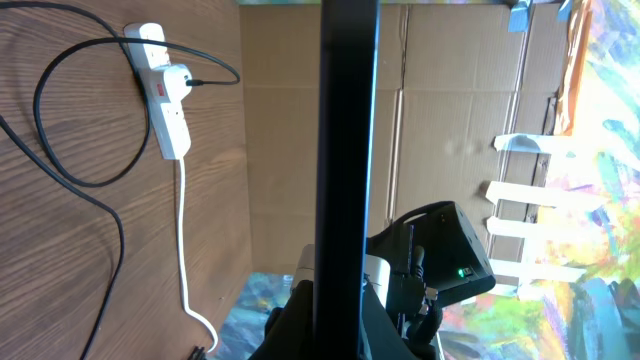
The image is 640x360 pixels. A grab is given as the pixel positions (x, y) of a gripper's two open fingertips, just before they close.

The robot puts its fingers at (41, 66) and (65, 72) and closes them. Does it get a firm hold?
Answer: No

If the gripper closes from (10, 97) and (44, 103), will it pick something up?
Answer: No

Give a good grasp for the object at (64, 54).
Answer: [[17, 65], [52, 76]]

